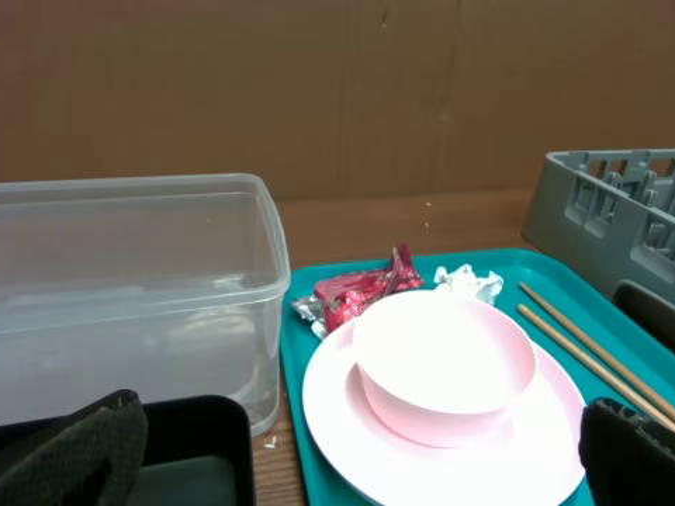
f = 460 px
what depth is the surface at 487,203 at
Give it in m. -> 0.652 metres
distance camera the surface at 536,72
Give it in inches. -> 24.3 inches
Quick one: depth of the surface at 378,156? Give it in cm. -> 62.8 centimetres
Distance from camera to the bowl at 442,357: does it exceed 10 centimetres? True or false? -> true
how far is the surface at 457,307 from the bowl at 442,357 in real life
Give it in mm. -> 40 millimetres
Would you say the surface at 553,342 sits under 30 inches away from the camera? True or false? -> true
